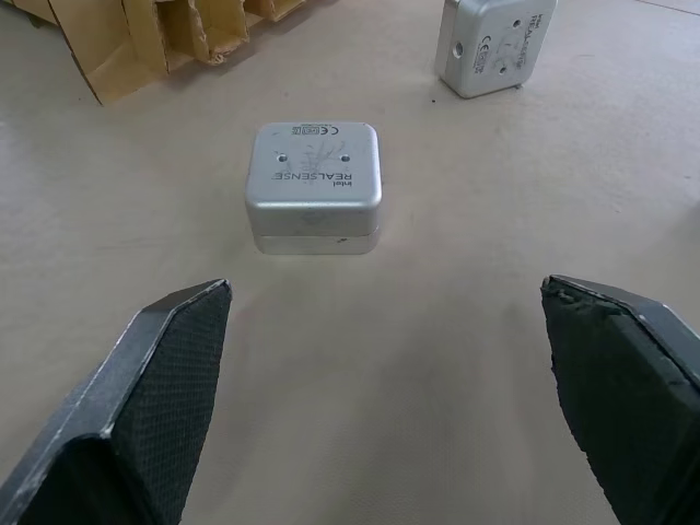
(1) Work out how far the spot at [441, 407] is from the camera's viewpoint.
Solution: About 0.10 meters from the camera.
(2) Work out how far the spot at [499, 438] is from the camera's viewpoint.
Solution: About 0.10 meters from the camera.
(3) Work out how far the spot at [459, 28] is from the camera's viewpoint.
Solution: About 0.17 meters from the camera.
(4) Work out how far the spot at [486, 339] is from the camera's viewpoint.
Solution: About 0.11 meters from the camera.
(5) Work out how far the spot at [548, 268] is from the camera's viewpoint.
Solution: About 0.13 meters from the camera.
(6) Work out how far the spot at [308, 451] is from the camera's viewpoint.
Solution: About 0.09 meters from the camera.
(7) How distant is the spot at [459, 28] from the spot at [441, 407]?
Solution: The distance is about 0.14 meters.
